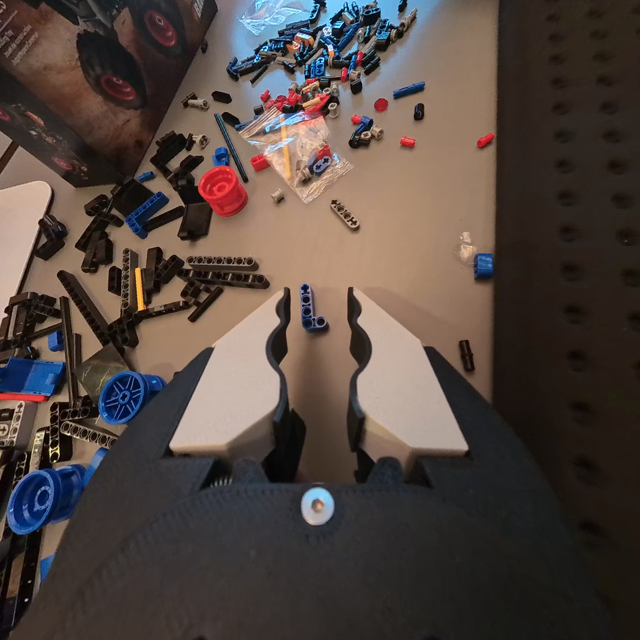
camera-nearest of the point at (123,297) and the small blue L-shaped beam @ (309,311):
small blue L-shaped beam @ (309,311)
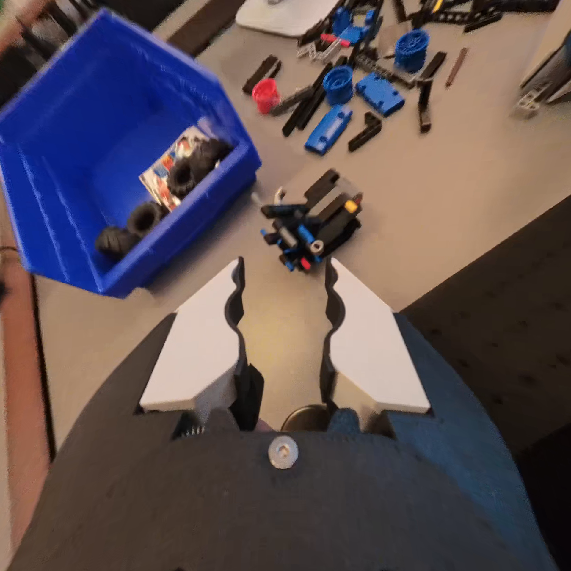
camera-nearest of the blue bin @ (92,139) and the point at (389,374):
point at (389,374)
